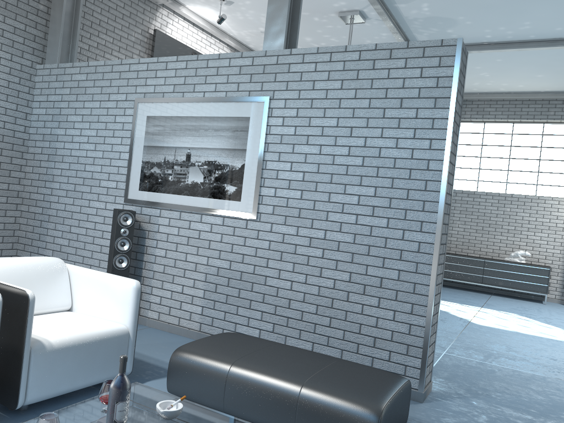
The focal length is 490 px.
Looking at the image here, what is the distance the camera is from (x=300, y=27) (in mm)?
7483

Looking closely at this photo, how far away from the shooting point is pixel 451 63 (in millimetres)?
3346

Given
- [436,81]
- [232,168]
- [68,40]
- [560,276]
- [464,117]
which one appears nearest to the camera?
[436,81]

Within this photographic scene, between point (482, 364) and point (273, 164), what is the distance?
2.65 m

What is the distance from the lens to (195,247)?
4.29 meters

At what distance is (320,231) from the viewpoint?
12.3 feet

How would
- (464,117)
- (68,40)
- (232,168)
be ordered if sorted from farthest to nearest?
(464,117)
(68,40)
(232,168)

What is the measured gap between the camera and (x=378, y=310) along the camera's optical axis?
350 centimetres

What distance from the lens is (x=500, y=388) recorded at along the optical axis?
12.6ft

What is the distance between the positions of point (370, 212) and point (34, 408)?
2425 mm

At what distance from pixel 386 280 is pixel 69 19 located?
15.0ft

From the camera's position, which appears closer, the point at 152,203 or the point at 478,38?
the point at 152,203

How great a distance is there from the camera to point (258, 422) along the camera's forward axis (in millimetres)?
2566

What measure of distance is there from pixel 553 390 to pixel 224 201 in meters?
3.08

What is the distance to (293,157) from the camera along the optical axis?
3879mm

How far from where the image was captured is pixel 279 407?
2497mm

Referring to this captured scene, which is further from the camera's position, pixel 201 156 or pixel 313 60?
pixel 201 156

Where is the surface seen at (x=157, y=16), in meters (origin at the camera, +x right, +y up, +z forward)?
(-1.77, 2.78, 6.97)

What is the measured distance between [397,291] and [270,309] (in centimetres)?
105

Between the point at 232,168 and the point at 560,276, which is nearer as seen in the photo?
the point at 232,168

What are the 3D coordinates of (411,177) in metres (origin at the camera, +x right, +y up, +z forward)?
(0.91, 0.24, 3.44)

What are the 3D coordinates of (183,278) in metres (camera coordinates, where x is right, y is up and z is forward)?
(-0.87, -0.59, 4.33)

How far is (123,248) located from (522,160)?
849 centimetres
